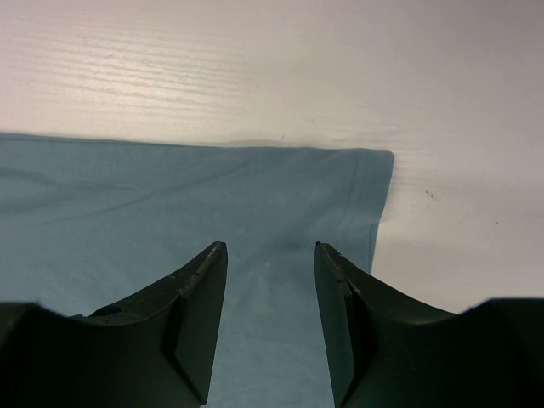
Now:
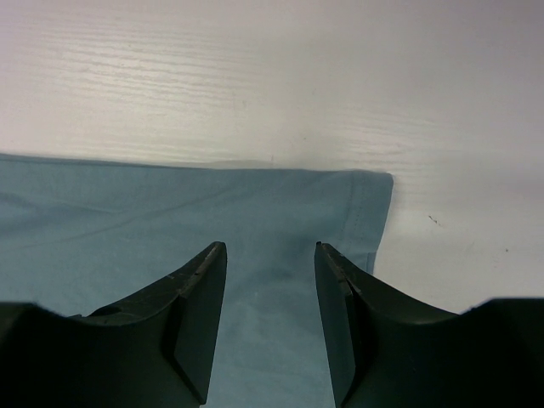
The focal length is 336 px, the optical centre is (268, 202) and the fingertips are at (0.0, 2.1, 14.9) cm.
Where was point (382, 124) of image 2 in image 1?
[384, 106]
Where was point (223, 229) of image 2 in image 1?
[237, 204]
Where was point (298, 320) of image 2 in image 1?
[306, 290]
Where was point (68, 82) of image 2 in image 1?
[93, 67]
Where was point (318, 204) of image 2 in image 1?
[325, 179]
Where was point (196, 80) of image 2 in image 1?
[214, 65]
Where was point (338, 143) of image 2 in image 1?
[343, 123]
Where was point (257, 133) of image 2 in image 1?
[270, 114]
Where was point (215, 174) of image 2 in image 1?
[230, 152]
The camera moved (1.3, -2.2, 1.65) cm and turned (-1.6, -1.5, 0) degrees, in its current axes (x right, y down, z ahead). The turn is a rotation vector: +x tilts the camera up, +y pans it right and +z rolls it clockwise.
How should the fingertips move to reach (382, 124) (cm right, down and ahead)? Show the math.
Match in image 1: (384, 106)
Lens distortion: small
Without the rotation = (384, 106) rotated by (1.6, 1.5, 0) degrees = (395, 95)
Shift in y = 95 − 124 = -29 px
Pixels from centre = 95 − 202 = -107 px
Depth = (focal length × move down − pixels from centre × move ahead) / shift = (336 × (-2.2) − (-107) × 1.65) / (-29) = (-739.2 − (-176.55)) / (-29) = -562.65 / (-29) = 19.4 cm
Right of the camera = (x − centre x) × depth / focal length = (382 − 268) × 19.4 / 336 = 6.6 cm
Down from the camera = (y − centre y) × depth / focal length = (124 − 202) × 19.4 / 336 = -4.5 cm
From the fingertips = (right, down, depth) − fingertips = (6.6, -4.5, 19.4) − (0.0, 2.1, 14.9) = (6.6, -6.6, 4.5) cm
Is that point where the fingertips would close? no
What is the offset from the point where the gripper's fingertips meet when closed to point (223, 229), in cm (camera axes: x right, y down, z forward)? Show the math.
Match in image 1: (237, 204)
Lens distortion: small
Without the rotation = (237, 204) rotated by (1.6, 1.5, 0) degrees = (246, 195)
Shift in y = 195 − 229 = -34 px
Pixels from centre = 195 − 202 = -7 px
Depth = (focal length × move down − pixels from centre × move ahead) / shift = (336 × (-2.2) − (-7) × 1.65) / (-34) = (-739.2 − (-11.55)) / (-34) = -727.65 / (-34) = 21.4 cm
Right of the camera = (x − centre x) × depth / focal length = (223 − 268) × 21.4 / 336 = -2.9 cm
Down from the camera = (y − centre y) × depth / focal length = (229 − 202) × 21.4 / 336 = 1.7 cm
From the fingertips = (right, down, depth) − fingertips = (-2.9, 1.7, 21.4) − (0.0, 2.1, 14.9) = (-2.9, -0.4, 6.5) cm
Is that point where the fingertips would close? no
